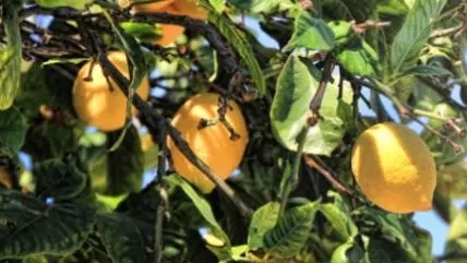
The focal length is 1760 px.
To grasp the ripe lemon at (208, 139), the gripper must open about 0.2 feet.
